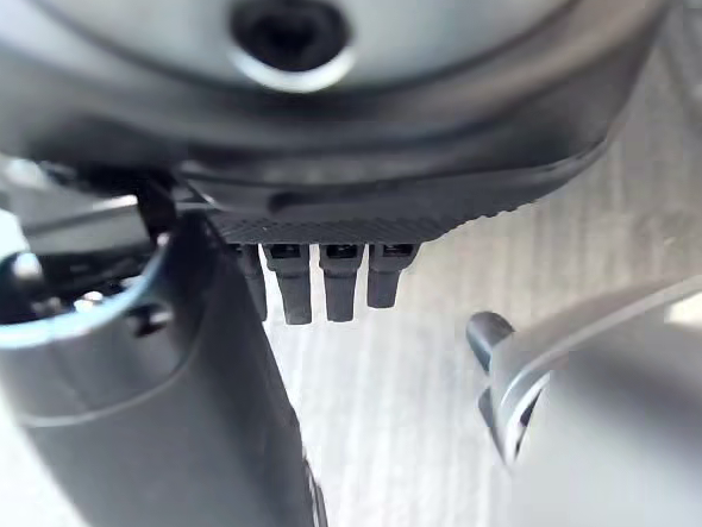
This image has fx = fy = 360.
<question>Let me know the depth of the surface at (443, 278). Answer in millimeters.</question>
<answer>686 millimeters</answer>
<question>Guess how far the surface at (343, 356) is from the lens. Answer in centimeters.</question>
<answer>70.3 centimeters</answer>
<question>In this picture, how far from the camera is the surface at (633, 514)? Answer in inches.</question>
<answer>4.2 inches</answer>
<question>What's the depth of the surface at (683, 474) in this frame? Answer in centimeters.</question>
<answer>10.5 centimeters</answer>
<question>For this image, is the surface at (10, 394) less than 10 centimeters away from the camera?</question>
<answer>Yes</answer>
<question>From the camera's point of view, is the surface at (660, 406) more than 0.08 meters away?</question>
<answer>Yes</answer>
